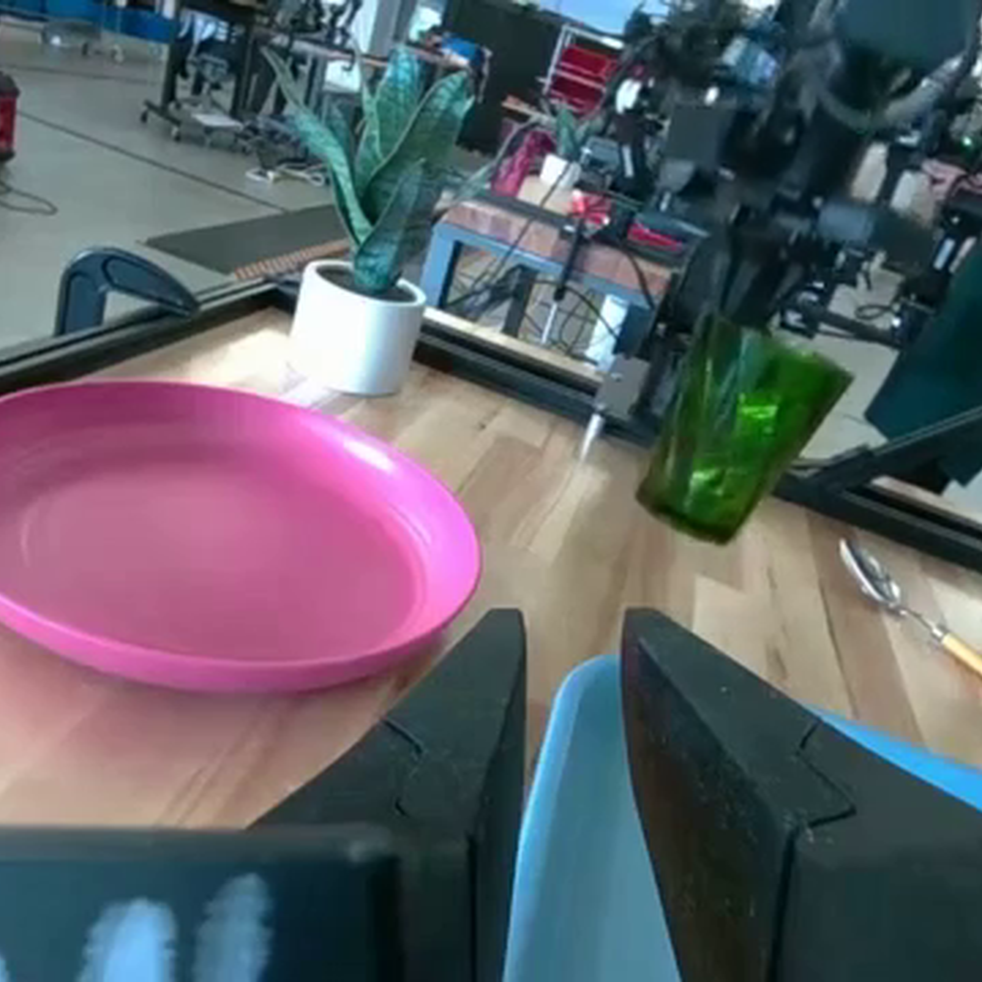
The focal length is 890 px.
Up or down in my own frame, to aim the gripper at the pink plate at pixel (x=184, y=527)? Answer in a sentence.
Move the gripper down.
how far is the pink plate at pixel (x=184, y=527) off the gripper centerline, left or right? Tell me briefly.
Estimate: 0.168 meters left.
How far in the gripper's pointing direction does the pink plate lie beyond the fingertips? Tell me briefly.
Around 0.307 meters forward.
